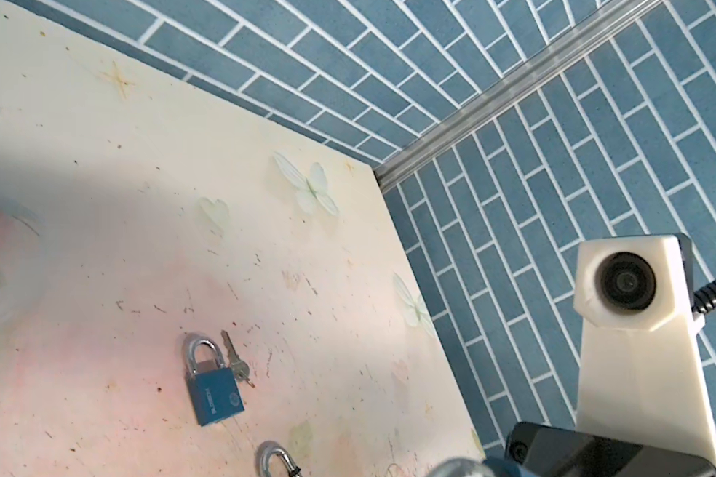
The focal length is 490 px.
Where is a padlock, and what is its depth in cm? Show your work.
Location: (214, 394)
Opposite edges: (196, 334), (222, 419)
Apparent size = √((222 − 196)² + (419 − 334)²) = 89 px
Physical size ≈ 6.8 cm
Depth = focal length × physical size ÷ apparent size = 490 × 6.8 ÷ 89 = 37.4 cm
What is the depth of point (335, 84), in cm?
64.0
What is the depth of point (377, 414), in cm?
55.0
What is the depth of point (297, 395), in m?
0.456
